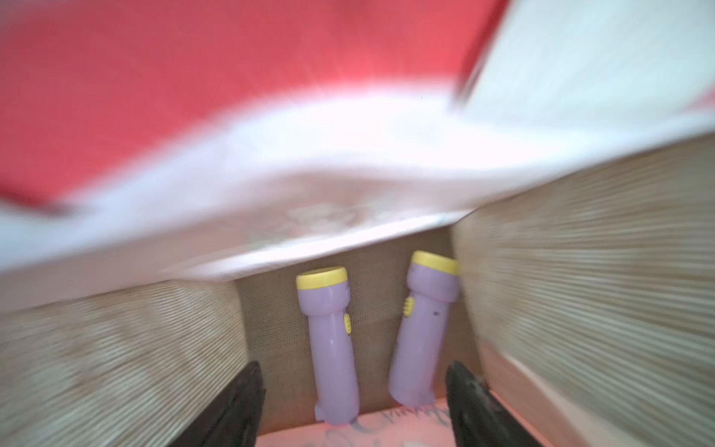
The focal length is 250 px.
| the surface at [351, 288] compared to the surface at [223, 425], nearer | surface at [223, 425] |
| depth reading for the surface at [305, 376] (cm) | 24.1 |
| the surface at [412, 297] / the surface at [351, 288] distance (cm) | 6.0 |
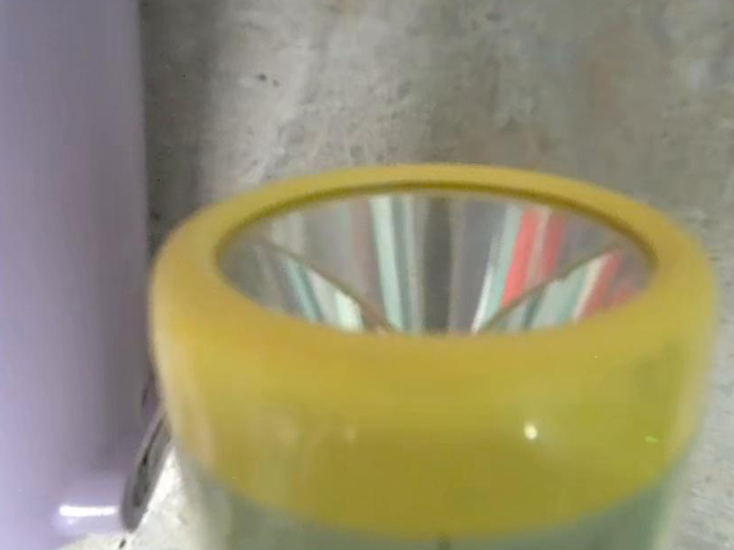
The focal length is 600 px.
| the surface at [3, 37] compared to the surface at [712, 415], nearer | surface at [3, 37] |
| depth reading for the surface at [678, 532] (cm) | 10.3 |
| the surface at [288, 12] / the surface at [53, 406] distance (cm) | 6.2 |
